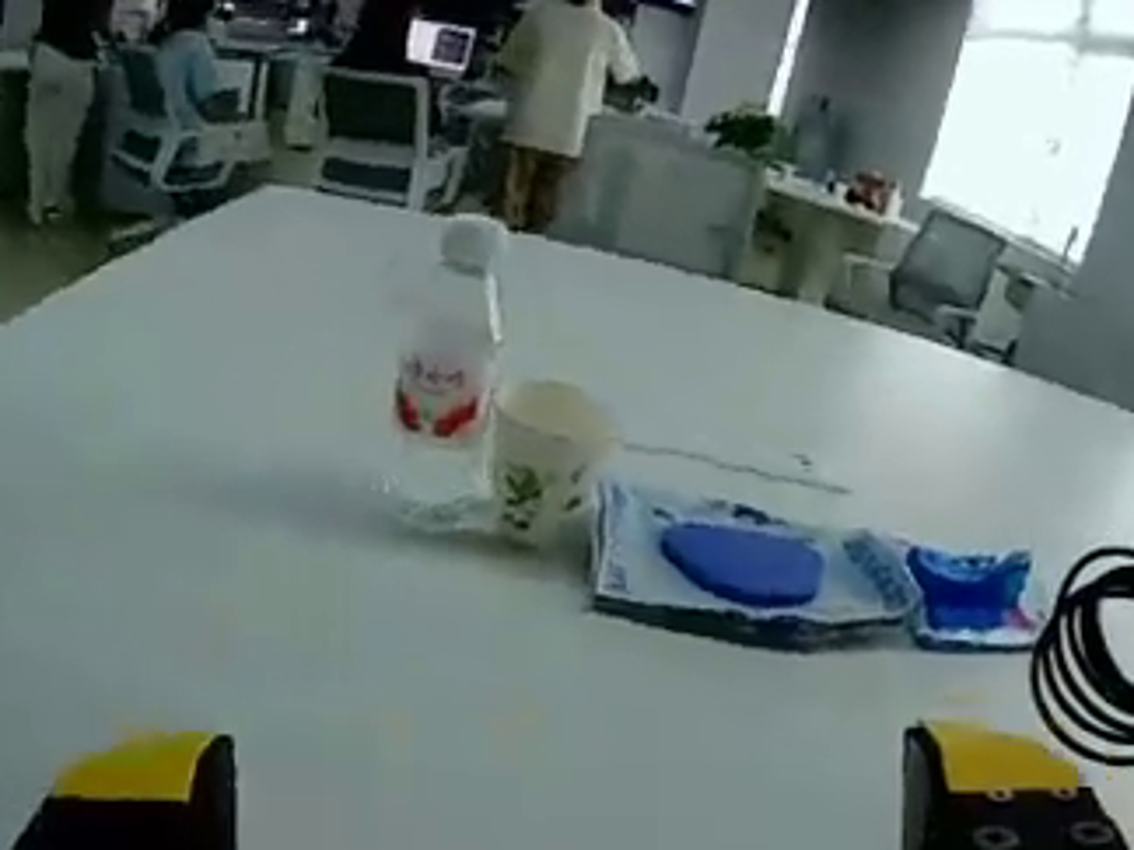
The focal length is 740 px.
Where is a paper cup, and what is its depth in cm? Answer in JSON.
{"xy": [551, 425], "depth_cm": 43.0}
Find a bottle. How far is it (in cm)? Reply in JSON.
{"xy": [449, 362], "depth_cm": 37.1}
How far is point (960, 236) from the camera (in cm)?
281.0
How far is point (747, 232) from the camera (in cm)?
168.5
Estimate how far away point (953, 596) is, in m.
0.456
